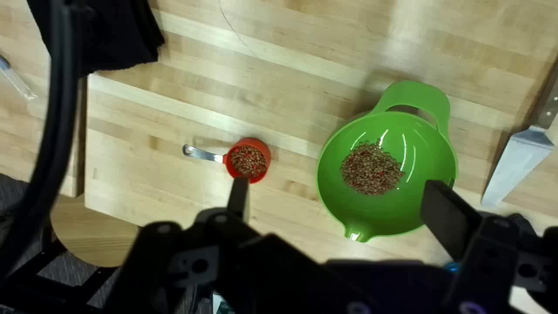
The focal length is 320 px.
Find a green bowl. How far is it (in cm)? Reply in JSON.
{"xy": [392, 212], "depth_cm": 50.4}
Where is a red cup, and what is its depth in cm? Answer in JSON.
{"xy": [249, 142], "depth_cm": 51.1}
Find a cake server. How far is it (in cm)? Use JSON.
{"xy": [518, 161], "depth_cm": 47.2}
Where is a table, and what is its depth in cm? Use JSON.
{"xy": [283, 104], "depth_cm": 51.2}
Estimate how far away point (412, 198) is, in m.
0.50
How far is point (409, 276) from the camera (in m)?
0.09
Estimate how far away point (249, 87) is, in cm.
51.2
